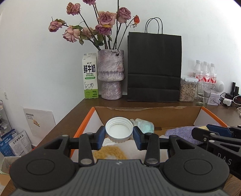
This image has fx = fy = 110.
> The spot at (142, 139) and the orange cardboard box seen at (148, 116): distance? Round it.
about 22 cm
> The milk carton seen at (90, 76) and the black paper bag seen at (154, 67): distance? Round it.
about 32 cm
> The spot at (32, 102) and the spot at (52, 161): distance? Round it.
about 104 cm
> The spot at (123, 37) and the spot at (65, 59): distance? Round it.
about 39 cm
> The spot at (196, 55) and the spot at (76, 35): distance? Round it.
about 66 cm
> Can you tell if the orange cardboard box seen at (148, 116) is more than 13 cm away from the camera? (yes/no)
yes
